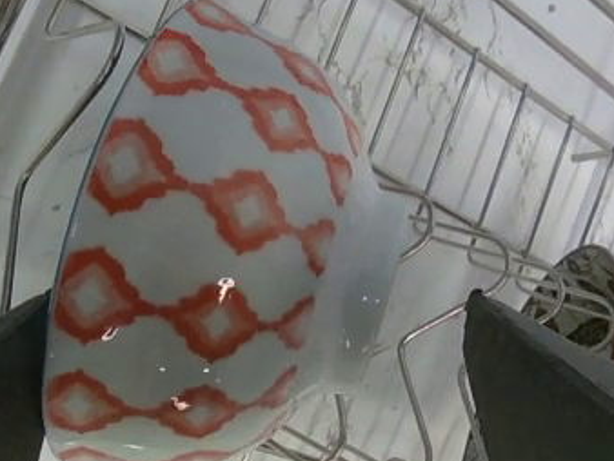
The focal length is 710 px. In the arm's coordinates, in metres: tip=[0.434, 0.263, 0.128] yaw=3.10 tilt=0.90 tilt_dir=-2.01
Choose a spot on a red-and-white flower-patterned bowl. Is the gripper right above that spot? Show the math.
Red-and-white flower-patterned bowl: at (238, 238)
Where the gripper would land: (260, 312)
Offset right in the picture ≈ -0.011 m
Offset up in the picture ≈ 0.018 m
Picture right, in the arm's axes = (cos(yaw), sin(yaw)) = (cos(3.10), sin(3.10)) = (-0.999, 0.042)
Picture up, in the arm's axes = (-sin(yaw), cos(yaw)) = (-0.042, -0.999)
Move = offset right × picture right + offset up × picture up = -0.011 × (-0.999, 0.042) + 0.018 × (-0.042, -0.999) = (0.010, -0.018) m
Target = tip + move = (0.434, 0.263) + (0.010, -0.018) = (0.444, 0.245) m
Length of the move = √(0.010² + (-0.018)²) = 0.021 m
Lined up (within 0.02 m)? 0.021 ≥ 0.02, so no
